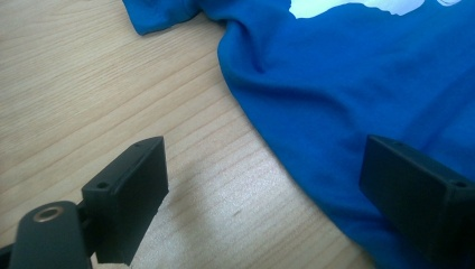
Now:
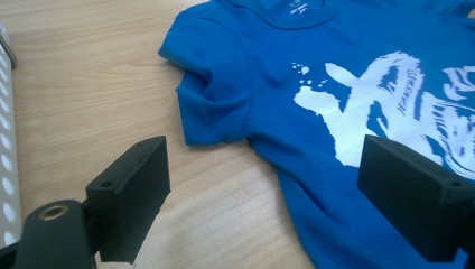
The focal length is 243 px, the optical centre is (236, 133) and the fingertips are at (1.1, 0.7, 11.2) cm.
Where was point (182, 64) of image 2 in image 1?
out of view
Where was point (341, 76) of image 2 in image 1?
out of view
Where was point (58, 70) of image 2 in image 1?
[12, 21]
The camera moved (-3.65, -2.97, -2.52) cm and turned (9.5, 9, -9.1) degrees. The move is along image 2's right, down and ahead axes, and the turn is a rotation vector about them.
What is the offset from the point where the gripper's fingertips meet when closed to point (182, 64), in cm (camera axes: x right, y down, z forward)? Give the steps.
In image 1: out of view, so can't triangulate
Depth ≈ 17.7 cm
Right of the camera = (x - centre x) × depth / focal length = (182 - 236) × 17.7 / 243 = -3.9 cm
Down from the camera = (y - centre y) × depth / focal length = (64 - 133) × 17.7 / 243 = -5.0 cm
Offset = (right, down, depth) - fingertips = (-3.9, -5.0, 17.7) - (1.1, 0.7, 11.2) = (-5.0, -5.7, 6.5) cm
Between the fingers? no
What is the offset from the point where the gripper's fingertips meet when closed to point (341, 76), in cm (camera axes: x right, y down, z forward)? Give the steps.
In image 1: out of view, so can't triangulate
Depth ≈ 20.7 cm
Right of the camera = (x - centre x) × depth / focal length = (341 - 236) × 20.7 / 243 = 8.9 cm
Down from the camera = (y - centre y) × depth / focal length = (76 - 133) × 20.7 / 243 = -4.9 cm
Offset = (right, down, depth) - fingertips = (8.9, -4.9, 20.7) - (1.1, 0.7, 11.2) = (7.8, -5.6, 9.5) cm
Between the fingers? no
